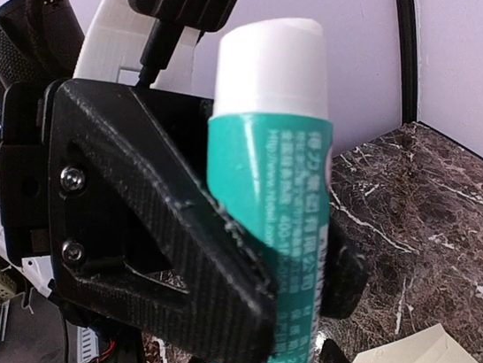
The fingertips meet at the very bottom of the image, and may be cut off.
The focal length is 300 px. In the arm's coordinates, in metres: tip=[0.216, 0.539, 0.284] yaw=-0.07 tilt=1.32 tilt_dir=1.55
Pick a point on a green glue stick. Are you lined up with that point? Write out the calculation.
Green glue stick: pixel (270, 127)
Spot straight below the gripper: (268, 353)
Gap right in the image ≈ 0.016 m
Gap up in the image ≈ 0.004 m
Image right, in the arm's axes = (cos(yaw), sin(yaw)) = (cos(-0.07), sin(-0.07)) = (0.998, -0.070)
Image up, in the arm's axes = (-sin(yaw), cos(yaw)) = (0.070, 0.998)
Move = gap right × image right + gap up × image up = 0.016 × (0.998, -0.070) + 0.004 × (0.070, 0.998) = (0.016, 0.003) m
Goal = tip + move = (0.216, 0.539) + (0.016, 0.003) = (0.232, 0.542) m
Distance to move = √(0.016² + 0.003²) = 0.016 m
Lined up (within 0.02 m)? 0.016 < 0.02, so yes
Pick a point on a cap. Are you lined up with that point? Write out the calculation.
Cap: pixel (272, 60)
Spot straight below the gripper: (268, 353)
Gap right in the image ≈ 0.018 m
Gap up in the image ≈ 0.011 m
Image right, in the arm's axes = (cos(yaw), sin(yaw)) = (cos(-0.07), sin(-0.07)) = (0.998, -0.070)
Image up, in the arm's axes = (-sin(yaw), cos(yaw)) = (0.070, 0.998)
Move = gap right × image right + gap up × image up = 0.018 × (0.998, -0.070) + 0.011 × (0.070, 0.998) = (0.019, 0.010) m
Goal = tip + move = (0.216, 0.539) + (0.019, 0.010) = (0.235, 0.549) m
Distance to move = √(0.019² + 0.010²) = 0.021 m
Lined up (within 0.02 m)? 0.021 ≥ 0.02, so no
